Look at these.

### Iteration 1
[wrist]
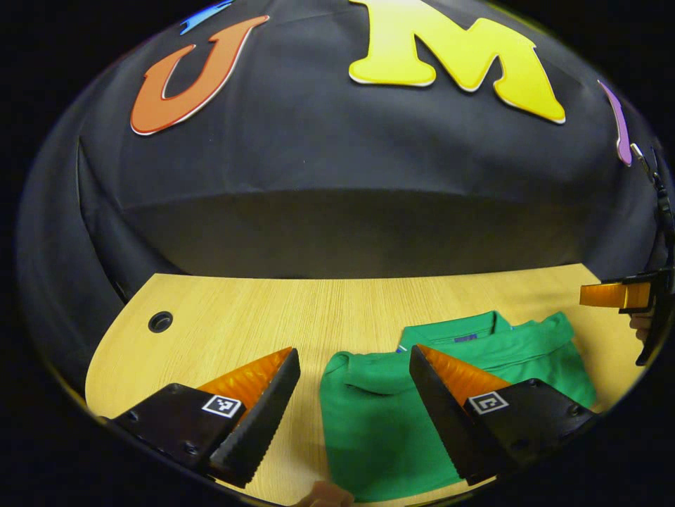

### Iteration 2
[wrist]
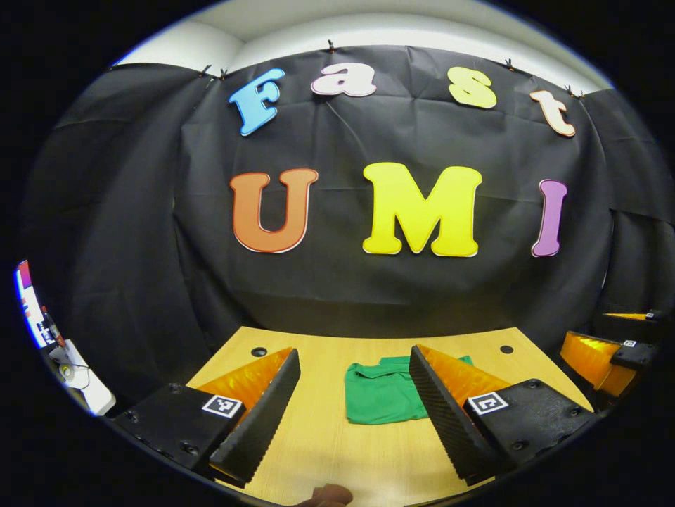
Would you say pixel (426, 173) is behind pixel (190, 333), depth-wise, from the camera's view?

No.

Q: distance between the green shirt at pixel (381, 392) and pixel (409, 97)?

roughly 98.4 cm

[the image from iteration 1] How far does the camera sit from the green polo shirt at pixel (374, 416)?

Somewhere near 16.4 cm.

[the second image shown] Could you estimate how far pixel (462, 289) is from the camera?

60.9 cm, roughly.

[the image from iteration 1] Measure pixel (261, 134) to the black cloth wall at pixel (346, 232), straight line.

About 19.1 cm.

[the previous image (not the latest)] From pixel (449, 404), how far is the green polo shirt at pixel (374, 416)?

14.7 cm

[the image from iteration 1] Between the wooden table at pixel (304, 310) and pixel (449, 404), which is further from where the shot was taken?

Probably the wooden table at pixel (304, 310).

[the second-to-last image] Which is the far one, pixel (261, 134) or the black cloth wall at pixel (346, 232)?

That would be the black cloth wall at pixel (346, 232).

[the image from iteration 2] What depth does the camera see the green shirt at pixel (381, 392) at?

45.2 cm, roughly.

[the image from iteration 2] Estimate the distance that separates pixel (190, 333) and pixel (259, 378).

I'd say 83.2 cm.

